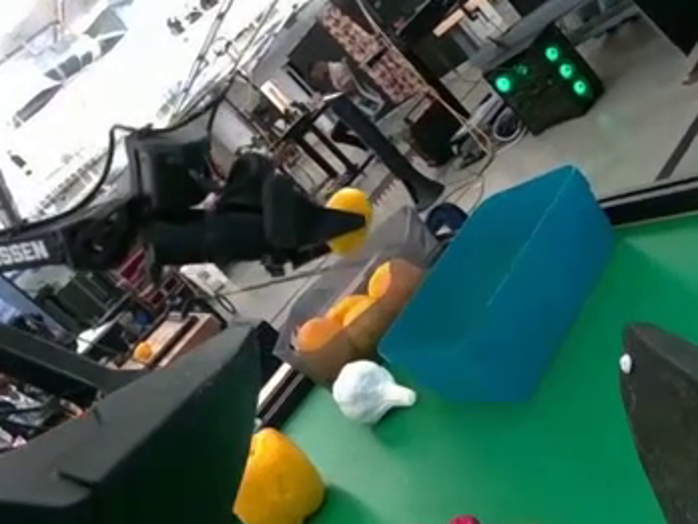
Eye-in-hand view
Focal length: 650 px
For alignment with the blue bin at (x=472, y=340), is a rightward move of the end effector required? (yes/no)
yes

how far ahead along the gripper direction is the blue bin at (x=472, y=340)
11.1in

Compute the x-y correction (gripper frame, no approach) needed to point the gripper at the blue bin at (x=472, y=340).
2.0in right / 6.0in down

